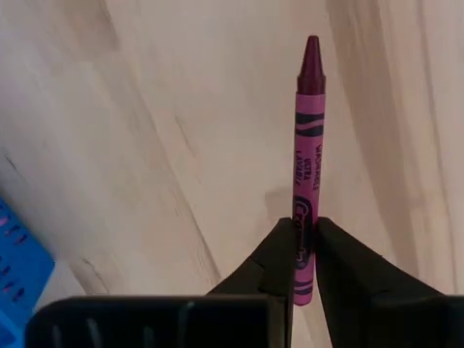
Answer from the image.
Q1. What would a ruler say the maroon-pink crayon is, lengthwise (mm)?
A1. 88

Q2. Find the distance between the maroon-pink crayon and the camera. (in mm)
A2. 85

